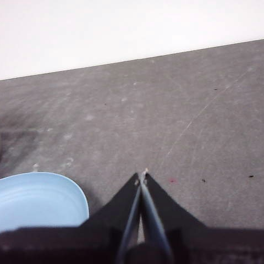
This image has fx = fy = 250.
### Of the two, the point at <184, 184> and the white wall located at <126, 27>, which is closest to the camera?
point at <184, 184>

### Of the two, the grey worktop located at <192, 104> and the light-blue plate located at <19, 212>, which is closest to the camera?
light-blue plate

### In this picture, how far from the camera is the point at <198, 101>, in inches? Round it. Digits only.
18

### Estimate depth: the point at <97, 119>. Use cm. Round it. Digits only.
47

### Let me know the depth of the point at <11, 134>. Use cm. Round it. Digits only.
48

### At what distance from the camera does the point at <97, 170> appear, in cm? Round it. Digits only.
34

